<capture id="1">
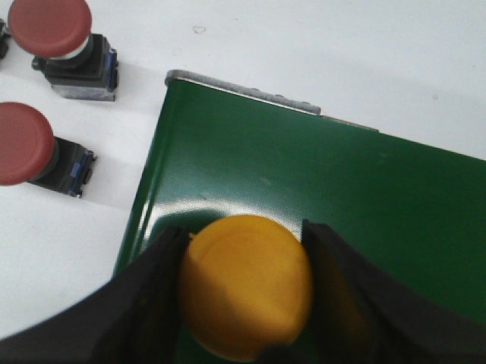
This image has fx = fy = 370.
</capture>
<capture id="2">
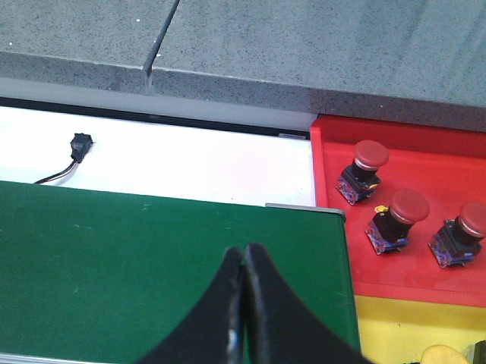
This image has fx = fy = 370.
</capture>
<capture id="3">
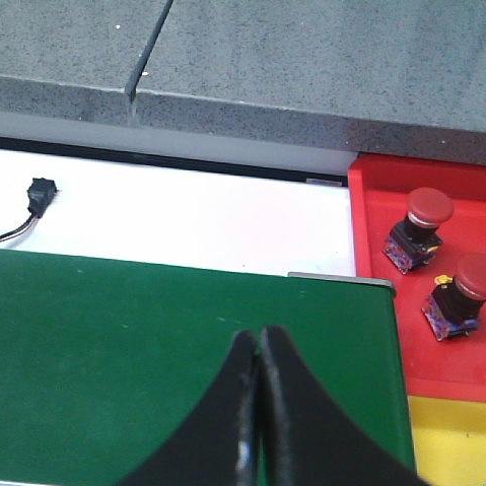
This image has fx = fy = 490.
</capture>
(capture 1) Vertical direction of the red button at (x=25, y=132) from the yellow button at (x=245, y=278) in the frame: up
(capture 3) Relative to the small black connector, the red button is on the right in the image.
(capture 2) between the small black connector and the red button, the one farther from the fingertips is the small black connector.
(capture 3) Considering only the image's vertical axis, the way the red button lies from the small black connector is down.
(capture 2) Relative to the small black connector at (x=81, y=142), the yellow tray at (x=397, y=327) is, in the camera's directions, 35.5 centimetres to the right, 18.8 centimetres down and 11.7 centimetres back.
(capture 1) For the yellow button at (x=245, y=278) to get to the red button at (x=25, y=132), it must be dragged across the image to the left.
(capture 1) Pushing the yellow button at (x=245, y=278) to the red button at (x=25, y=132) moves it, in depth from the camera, farther
